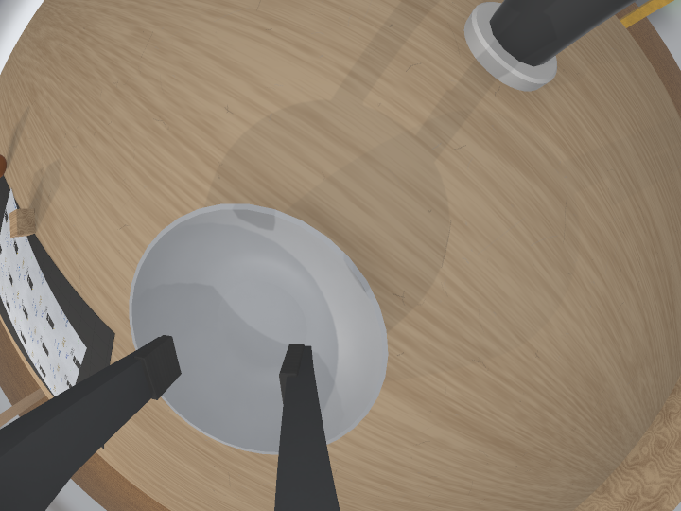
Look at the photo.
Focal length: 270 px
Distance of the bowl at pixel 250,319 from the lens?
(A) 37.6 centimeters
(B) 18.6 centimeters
B
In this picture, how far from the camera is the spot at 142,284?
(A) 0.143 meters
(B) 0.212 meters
A
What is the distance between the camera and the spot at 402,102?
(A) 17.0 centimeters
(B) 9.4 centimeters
A
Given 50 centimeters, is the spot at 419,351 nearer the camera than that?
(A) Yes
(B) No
A
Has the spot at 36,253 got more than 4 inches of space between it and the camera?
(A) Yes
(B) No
A
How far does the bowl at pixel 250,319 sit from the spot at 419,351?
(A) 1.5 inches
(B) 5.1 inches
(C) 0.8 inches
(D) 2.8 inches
B
